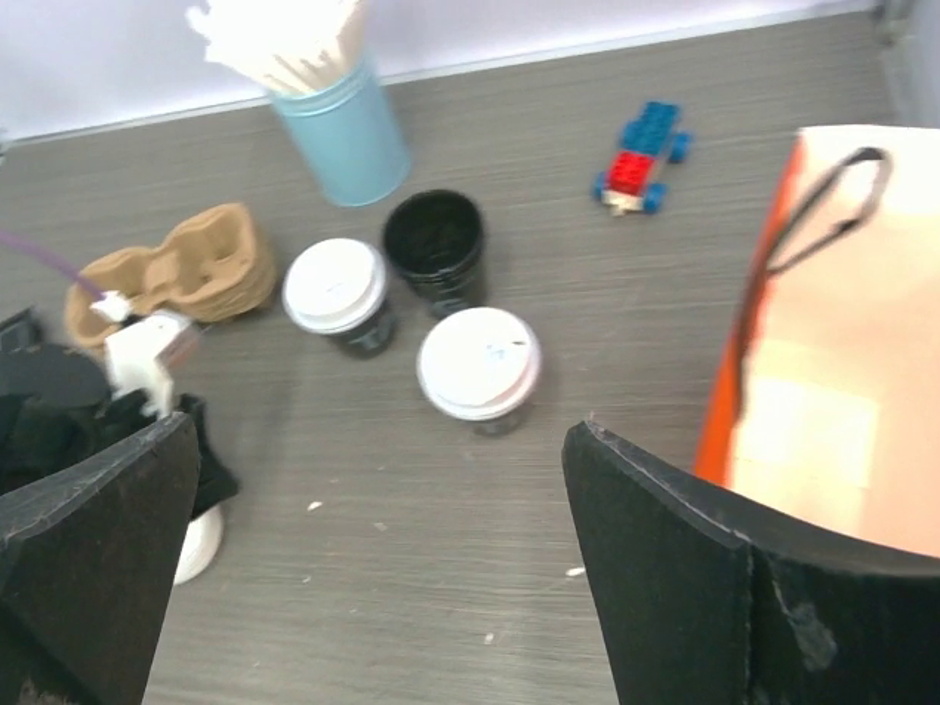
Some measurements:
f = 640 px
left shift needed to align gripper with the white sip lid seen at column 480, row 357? Nope
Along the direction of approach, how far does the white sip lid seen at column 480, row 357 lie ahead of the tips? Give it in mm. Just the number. 222
